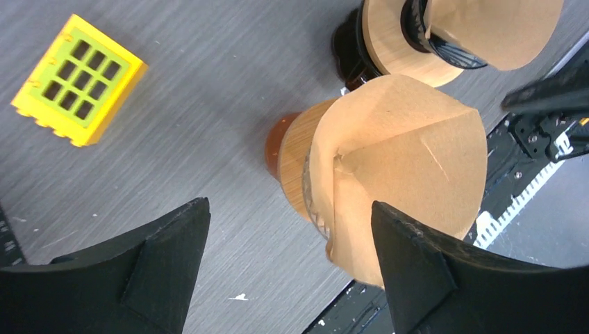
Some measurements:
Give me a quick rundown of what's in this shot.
A black two-finger gripper is over a grey surface with two tan paper cones that look like coffee filters in holders, a yellow grid block, and some dark equipment along the right side.
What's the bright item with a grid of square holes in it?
It's a yellow plastic block with a grid of square openings.
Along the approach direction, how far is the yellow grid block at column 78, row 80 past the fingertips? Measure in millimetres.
About 150 millimeters.
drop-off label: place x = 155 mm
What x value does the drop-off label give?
155 mm
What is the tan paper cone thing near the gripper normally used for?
It looks like a paper coffee filter, which is normally used to hold grounds while brewing coffee.
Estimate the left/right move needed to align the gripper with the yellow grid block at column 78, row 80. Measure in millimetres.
192 millimeters to the left, roughly.
